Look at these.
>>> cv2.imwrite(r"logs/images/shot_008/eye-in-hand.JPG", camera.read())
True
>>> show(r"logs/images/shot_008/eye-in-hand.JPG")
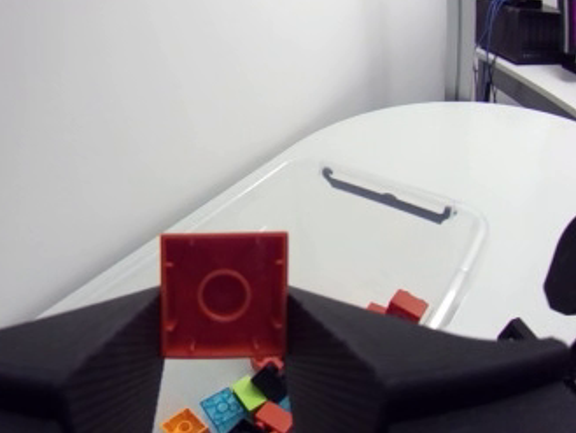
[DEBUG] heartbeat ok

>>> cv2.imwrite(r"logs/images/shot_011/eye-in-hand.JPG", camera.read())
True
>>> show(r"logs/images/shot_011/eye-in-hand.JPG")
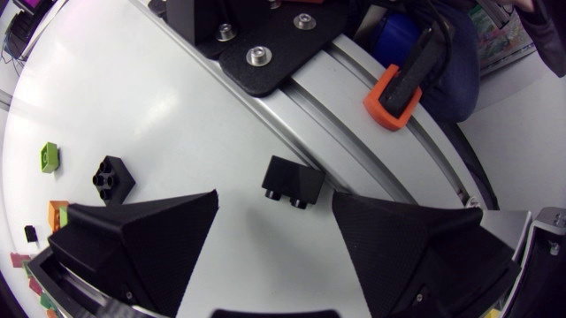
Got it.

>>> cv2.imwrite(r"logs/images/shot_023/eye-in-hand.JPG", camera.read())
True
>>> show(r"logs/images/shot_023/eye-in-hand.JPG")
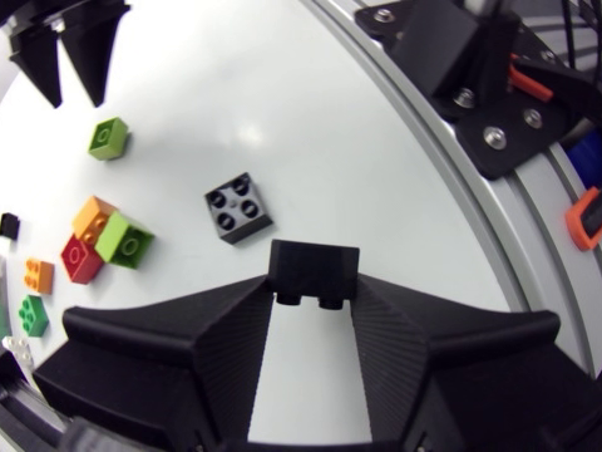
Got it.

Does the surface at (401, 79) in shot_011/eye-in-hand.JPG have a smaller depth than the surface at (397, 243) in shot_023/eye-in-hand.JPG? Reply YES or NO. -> YES
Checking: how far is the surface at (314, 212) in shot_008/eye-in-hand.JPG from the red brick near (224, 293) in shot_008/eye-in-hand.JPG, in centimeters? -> ~28.1 cm
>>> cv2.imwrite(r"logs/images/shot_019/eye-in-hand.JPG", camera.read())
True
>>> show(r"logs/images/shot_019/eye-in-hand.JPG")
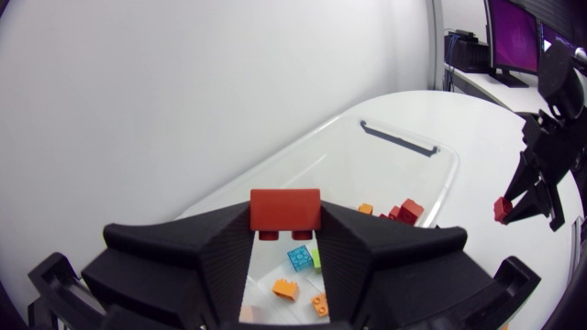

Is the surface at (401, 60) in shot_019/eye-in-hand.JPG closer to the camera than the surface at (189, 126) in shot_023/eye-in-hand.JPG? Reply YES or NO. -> NO
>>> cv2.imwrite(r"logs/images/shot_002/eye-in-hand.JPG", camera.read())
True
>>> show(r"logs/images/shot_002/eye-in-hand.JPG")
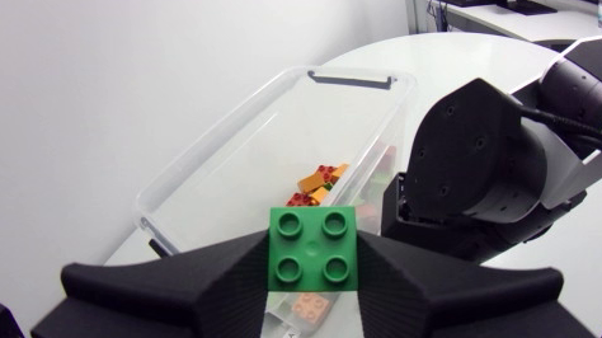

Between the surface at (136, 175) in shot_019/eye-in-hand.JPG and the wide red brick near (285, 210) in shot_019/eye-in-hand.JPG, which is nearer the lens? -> the wide red brick near (285, 210) in shot_019/eye-in-hand.JPG
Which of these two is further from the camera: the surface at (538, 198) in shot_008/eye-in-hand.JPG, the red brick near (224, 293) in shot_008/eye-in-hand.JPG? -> the surface at (538, 198) in shot_008/eye-in-hand.JPG
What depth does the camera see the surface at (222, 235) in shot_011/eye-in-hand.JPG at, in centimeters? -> ~13.2 cm
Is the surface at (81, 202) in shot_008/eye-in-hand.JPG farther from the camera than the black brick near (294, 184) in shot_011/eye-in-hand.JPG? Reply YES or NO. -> YES
